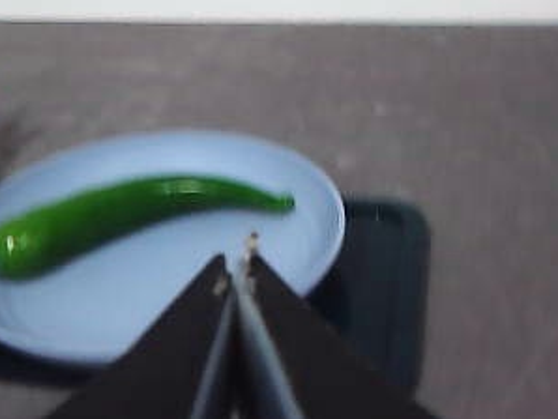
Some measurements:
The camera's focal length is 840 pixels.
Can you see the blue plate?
Yes
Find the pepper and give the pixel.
(130,214)
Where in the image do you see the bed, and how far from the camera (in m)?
I don't see a bed.
